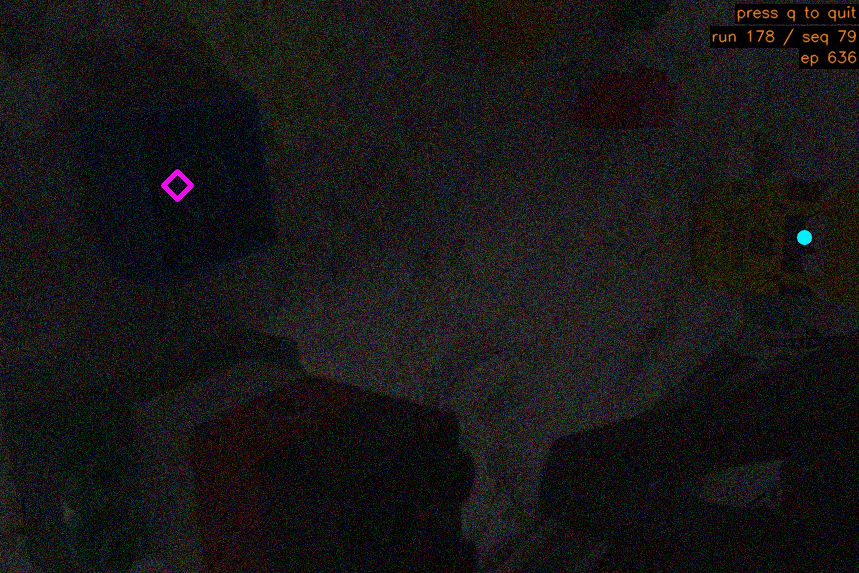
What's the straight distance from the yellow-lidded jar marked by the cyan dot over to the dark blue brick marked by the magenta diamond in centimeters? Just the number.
43.8

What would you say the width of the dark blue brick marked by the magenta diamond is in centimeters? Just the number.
3.7

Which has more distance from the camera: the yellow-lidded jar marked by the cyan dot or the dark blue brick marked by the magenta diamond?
yellow-lidded jar

